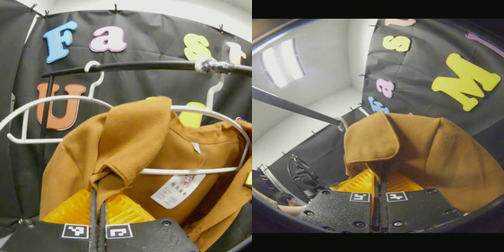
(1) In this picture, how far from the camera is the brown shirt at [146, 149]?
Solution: ~13.1 cm
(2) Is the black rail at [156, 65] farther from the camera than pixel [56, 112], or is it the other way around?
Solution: pixel [56, 112]
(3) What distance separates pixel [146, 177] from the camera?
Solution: ~18.5 cm
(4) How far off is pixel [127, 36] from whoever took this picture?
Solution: ~70.0 cm
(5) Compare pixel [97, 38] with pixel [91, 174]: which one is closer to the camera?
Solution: pixel [91, 174]
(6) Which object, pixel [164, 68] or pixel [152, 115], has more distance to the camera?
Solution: pixel [164, 68]
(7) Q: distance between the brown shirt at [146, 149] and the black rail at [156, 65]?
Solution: ~15.1 cm
